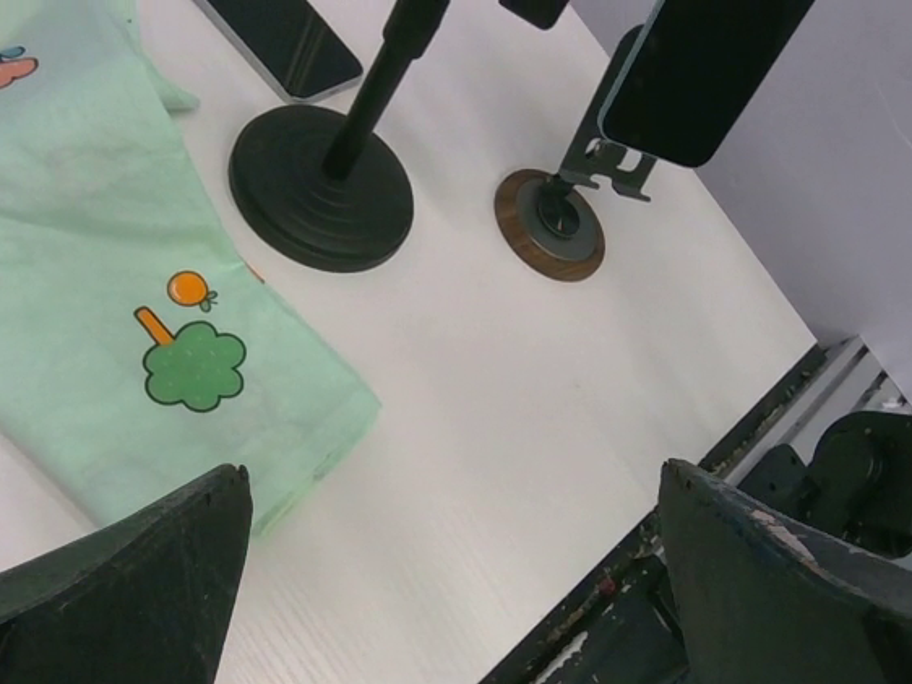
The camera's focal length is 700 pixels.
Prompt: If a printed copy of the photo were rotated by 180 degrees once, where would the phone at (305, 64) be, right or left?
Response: Right

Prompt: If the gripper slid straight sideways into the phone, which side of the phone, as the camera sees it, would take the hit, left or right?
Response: Right

